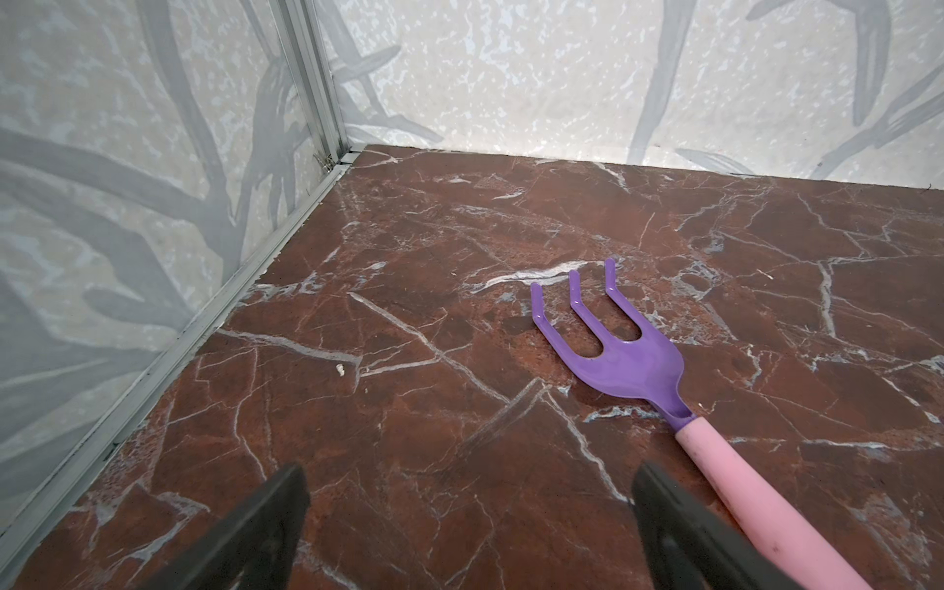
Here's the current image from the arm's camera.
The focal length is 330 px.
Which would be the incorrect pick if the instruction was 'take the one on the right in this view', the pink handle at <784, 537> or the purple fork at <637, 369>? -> the purple fork
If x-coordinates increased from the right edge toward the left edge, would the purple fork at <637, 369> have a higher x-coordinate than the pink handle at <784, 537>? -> yes
